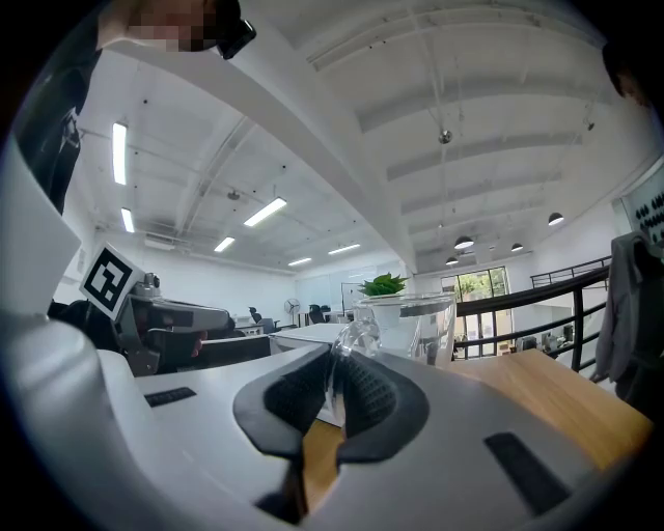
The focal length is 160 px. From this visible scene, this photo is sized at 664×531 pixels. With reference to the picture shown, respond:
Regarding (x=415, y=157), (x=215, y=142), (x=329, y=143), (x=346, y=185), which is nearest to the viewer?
(x=329, y=143)

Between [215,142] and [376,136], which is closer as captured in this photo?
[215,142]

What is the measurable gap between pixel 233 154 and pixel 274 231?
3.501 metres

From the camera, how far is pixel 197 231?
4.415 m

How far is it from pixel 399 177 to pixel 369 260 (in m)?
3.496

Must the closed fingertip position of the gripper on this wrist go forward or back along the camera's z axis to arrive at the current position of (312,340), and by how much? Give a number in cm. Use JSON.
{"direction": "forward", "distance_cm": 26.1}

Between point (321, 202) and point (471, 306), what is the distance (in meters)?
4.273

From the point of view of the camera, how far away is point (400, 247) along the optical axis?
386.5cm

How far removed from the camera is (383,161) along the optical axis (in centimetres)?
293.2

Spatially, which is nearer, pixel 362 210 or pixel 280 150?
pixel 362 210

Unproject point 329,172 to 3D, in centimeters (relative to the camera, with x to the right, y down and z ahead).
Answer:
(-5.0, -83.9, 127.8)

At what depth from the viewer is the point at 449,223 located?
4.630 meters

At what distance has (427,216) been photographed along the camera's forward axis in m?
4.575

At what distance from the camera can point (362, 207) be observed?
1902 mm

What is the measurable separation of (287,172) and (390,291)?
3610mm

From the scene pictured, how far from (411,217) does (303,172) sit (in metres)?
3.564

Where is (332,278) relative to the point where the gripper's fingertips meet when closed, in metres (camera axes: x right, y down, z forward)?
(-0.095, 0.452, 6.439)

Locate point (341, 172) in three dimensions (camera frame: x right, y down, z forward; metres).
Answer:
(0.063, -0.854, 1.300)

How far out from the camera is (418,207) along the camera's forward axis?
4.197 meters

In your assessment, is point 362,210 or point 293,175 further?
point 293,175

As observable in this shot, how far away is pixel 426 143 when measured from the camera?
239.9 centimetres

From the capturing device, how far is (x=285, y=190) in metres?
3.601

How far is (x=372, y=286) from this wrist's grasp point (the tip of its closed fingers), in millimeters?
347

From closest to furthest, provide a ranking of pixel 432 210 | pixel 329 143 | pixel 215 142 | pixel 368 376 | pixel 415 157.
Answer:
pixel 368 376 < pixel 329 143 < pixel 215 142 < pixel 415 157 < pixel 432 210

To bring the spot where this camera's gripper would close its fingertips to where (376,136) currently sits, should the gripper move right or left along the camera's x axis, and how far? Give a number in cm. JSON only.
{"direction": "right", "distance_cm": 75.8}

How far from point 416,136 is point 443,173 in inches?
54.12

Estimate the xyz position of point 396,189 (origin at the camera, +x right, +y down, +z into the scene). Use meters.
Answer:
(1.605, -2.008, 3.679)
